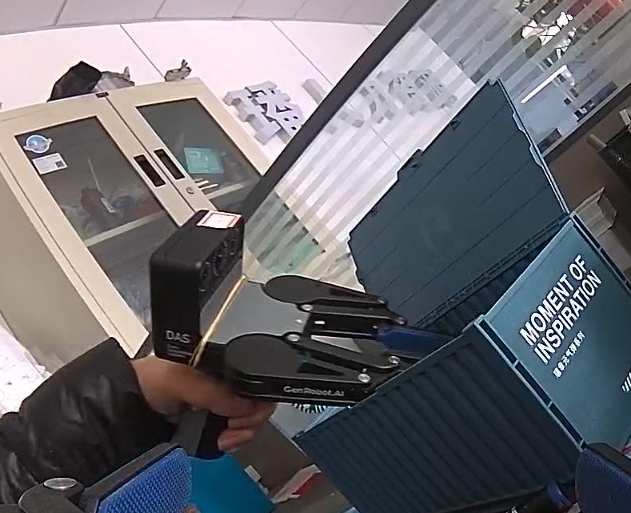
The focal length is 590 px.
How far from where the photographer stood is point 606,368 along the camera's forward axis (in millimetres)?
256

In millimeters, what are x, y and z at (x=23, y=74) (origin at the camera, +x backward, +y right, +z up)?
(-2078, -1153, 724)

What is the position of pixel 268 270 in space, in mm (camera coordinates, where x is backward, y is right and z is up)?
(-848, -67, -20)

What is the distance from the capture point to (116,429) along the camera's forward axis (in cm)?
39.8

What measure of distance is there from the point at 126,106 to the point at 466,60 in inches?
50.03

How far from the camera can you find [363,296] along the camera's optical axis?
0.419 m

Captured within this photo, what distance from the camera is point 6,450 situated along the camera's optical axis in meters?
0.375

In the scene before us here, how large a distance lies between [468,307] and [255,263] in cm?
51.7

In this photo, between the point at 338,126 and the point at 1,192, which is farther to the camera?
the point at 1,192

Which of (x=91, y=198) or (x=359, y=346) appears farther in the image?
(x=91, y=198)

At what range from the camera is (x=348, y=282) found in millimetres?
776

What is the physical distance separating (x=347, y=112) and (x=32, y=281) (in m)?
0.958

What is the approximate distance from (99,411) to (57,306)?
3.174ft

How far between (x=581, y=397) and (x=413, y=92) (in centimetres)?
46.8

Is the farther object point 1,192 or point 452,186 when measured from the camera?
point 1,192

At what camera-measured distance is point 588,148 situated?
53.8 cm

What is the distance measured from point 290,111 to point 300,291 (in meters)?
2.730

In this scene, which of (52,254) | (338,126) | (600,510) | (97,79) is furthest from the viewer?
(97,79)

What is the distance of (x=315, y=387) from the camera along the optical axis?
33.3 cm

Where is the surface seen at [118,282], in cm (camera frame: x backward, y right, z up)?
(-130.4, -44.6, -5.2)

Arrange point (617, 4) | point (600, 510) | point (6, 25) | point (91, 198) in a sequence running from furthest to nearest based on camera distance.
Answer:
1. point (6, 25)
2. point (91, 198)
3. point (617, 4)
4. point (600, 510)

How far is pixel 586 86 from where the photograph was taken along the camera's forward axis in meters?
0.531

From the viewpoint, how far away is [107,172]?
1.464m
